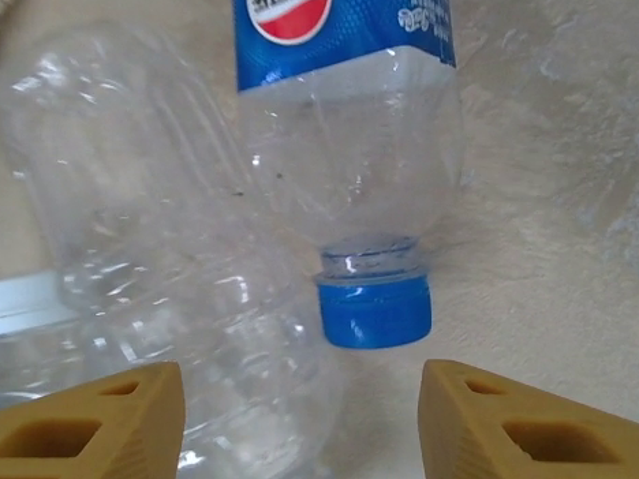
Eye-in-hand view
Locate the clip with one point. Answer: I can't answer that: there isn't a clip in the photo.
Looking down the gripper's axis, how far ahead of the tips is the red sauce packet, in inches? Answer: I don't see the red sauce packet anywhere in the frame.
